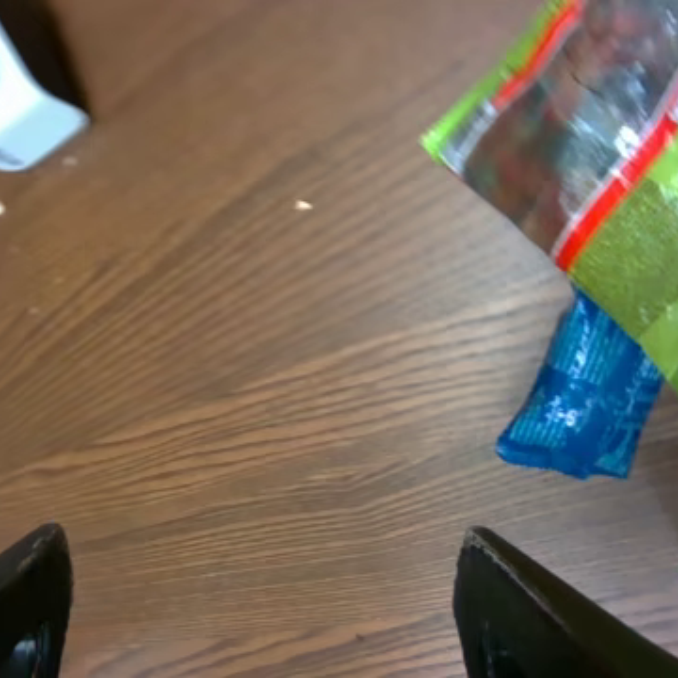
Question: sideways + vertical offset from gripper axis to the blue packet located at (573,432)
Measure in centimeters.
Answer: right: 14.4, then down: 8.6

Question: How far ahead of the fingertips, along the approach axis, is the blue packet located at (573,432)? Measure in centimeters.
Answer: 16.7

